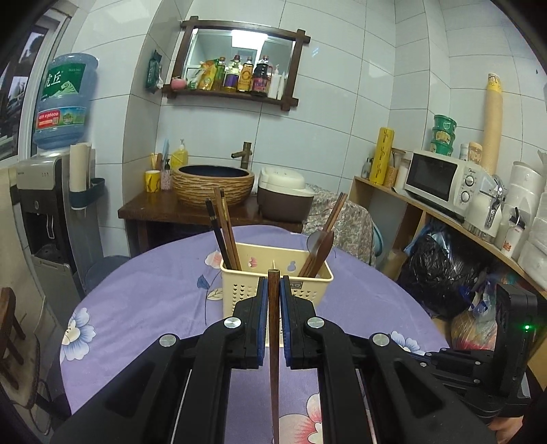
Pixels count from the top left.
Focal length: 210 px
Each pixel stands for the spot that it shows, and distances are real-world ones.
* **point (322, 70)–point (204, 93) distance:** 71.8 cm.
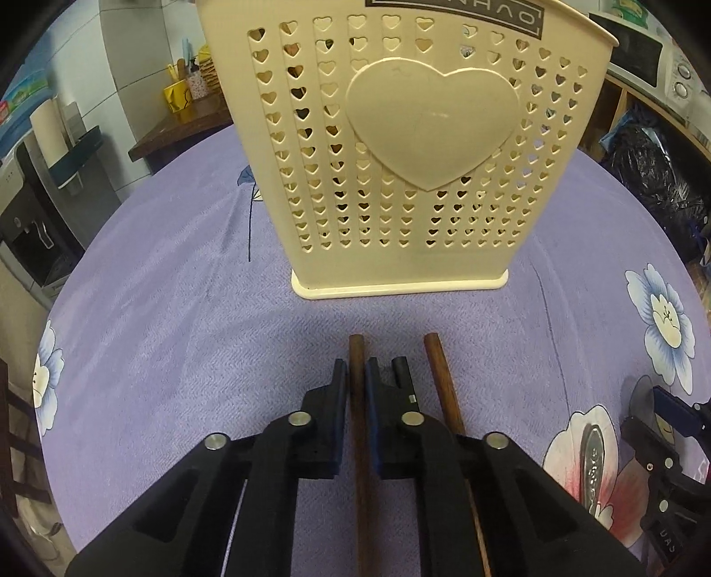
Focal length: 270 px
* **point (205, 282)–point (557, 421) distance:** 22.6 cm.
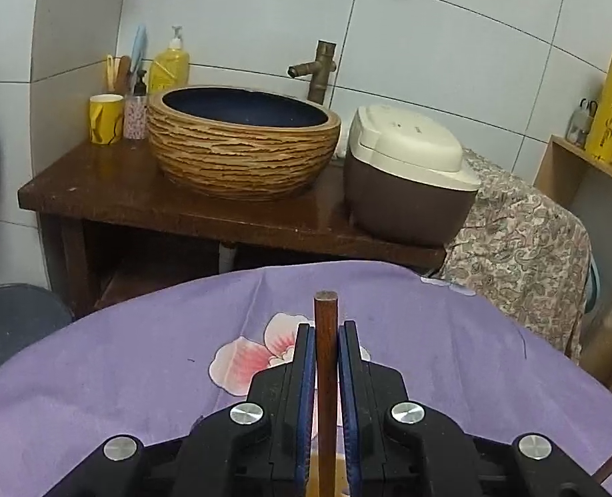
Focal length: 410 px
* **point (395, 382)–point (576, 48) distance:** 129.2 cm.
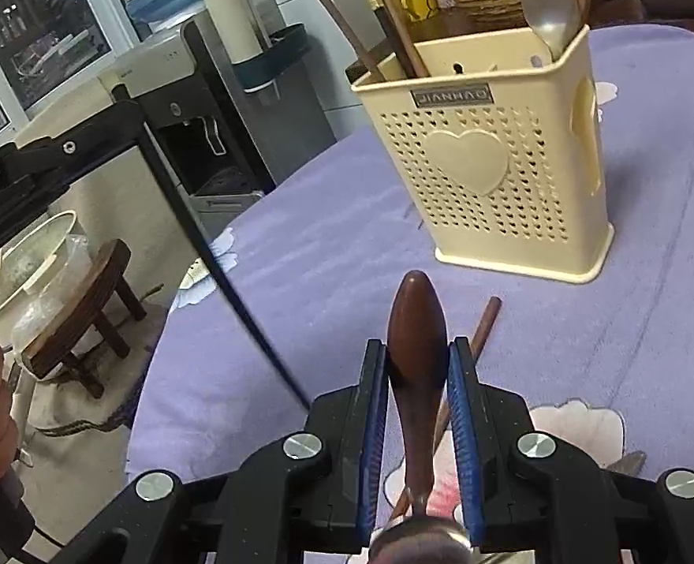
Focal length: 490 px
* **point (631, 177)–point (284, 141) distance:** 86.0 cm.
